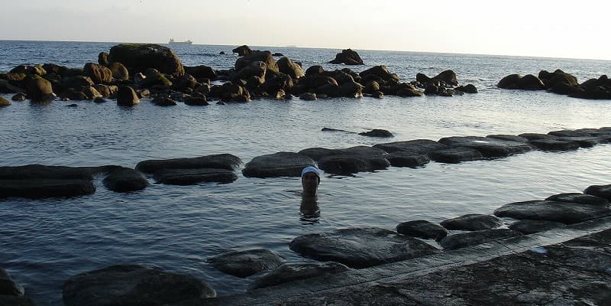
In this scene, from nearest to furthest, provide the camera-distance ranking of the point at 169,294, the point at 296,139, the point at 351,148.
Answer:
the point at 169,294
the point at 351,148
the point at 296,139

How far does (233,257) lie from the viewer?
28.3ft

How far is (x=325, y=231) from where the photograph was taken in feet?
33.9

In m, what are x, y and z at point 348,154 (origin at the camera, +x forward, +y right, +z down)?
(17.03, 1.26, 0.03)

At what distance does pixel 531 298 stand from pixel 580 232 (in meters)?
3.66

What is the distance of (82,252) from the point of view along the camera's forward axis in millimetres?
8906

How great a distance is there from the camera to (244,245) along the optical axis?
9453mm

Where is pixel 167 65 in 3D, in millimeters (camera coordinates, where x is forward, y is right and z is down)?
(48125, -11349, -7199)

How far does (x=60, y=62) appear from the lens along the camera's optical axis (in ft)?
255

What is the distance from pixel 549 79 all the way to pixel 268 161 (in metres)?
51.9

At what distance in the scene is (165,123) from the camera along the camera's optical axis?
24.8 metres

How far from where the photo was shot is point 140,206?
459 inches

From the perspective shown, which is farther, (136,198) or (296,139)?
(296,139)

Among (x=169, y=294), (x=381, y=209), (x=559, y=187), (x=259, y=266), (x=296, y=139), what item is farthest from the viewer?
(x=296, y=139)

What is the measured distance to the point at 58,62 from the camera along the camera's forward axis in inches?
3044

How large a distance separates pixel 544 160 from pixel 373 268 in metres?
12.3

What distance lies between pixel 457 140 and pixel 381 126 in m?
7.00

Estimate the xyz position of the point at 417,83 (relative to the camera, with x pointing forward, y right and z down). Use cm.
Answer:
(5806, 1111, -687)

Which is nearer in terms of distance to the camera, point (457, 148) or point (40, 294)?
point (40, 294)

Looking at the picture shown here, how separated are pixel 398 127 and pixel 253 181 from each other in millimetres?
13690

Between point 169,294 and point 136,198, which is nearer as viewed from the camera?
point 169,294

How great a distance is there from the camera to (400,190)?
13.6 metres

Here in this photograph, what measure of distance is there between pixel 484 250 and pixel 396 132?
53.4 ft
